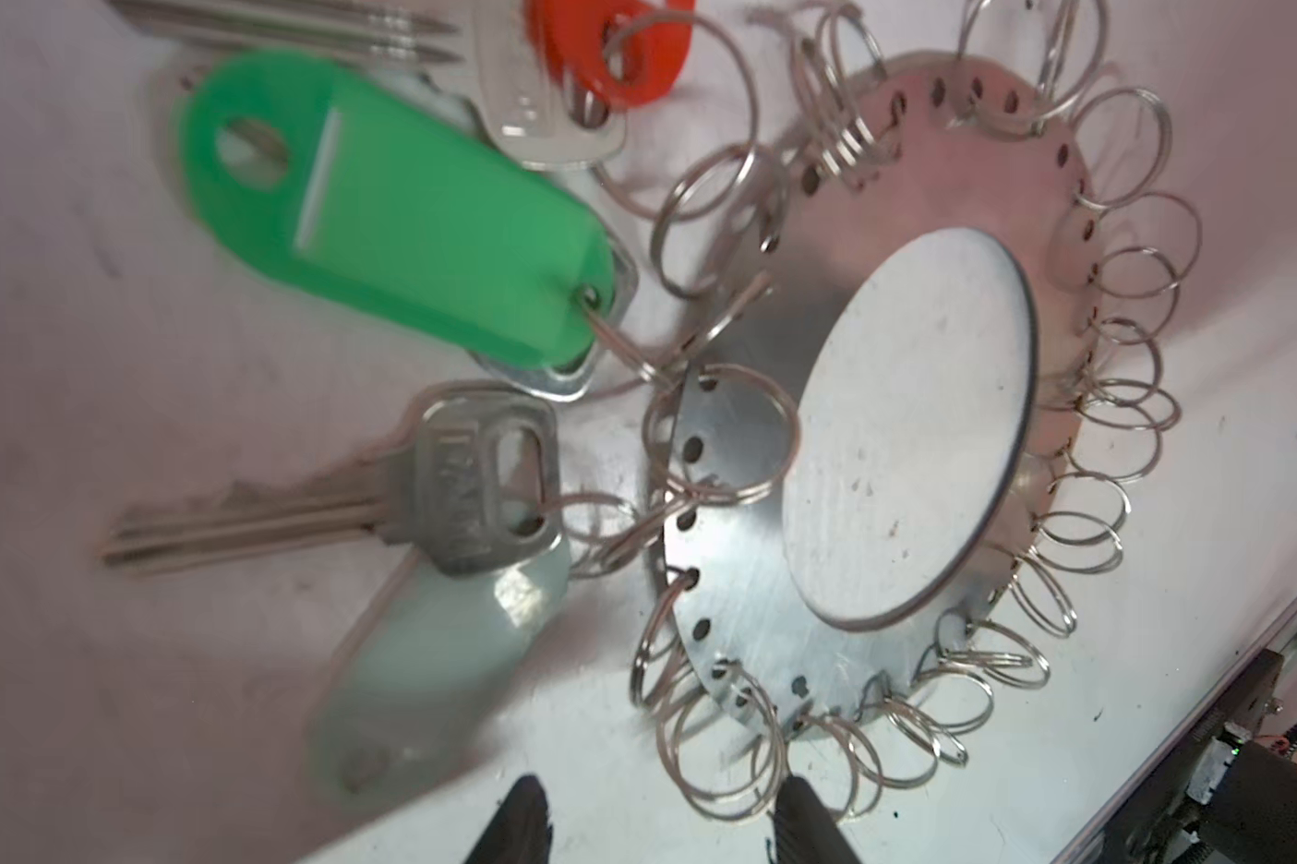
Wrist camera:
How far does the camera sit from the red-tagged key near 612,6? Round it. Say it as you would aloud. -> eight centimetres
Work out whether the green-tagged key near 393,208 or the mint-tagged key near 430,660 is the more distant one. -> the mint-tagged key
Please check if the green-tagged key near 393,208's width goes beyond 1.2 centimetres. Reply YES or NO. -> YES
